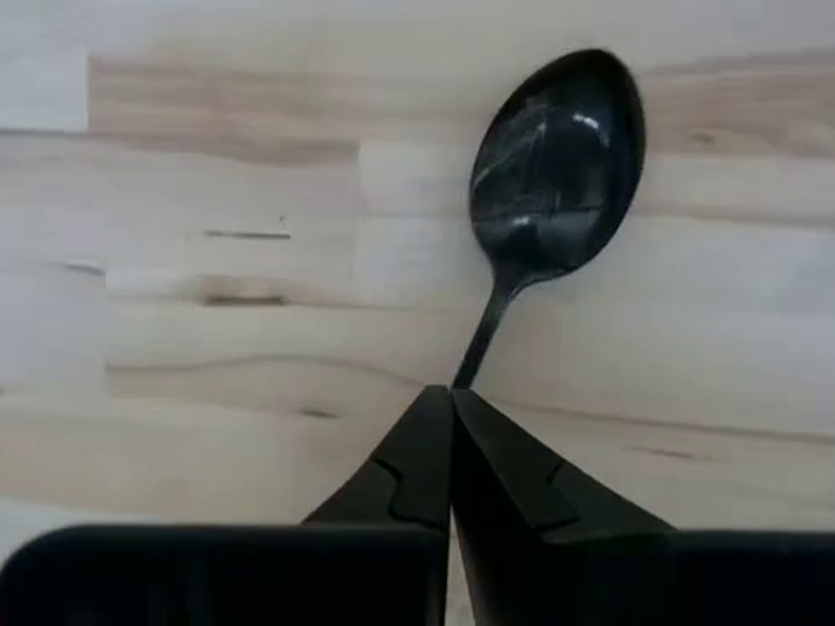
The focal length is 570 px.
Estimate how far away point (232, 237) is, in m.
0.180
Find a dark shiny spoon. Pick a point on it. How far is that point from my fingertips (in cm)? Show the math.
Where the fingertips would meet: pixel (452, 411), depth ≈ 10.9 cm
Dark shiny spoon: pixel (562, 148), depth ≈ 14.8 cm
Forward = object depth - fingertip depth = 14.8 - 10.9 = 3.9 cm
Right of the fingertips ≈ 3.3 cm
Down from the fingertips ≈ -6.2 cm
Distance = √(forward² + right² + down²) = √(3.9² + 3.3² + (-6.2)²) = 8.0 cm
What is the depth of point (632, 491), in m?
0.170
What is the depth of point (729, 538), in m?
0.035
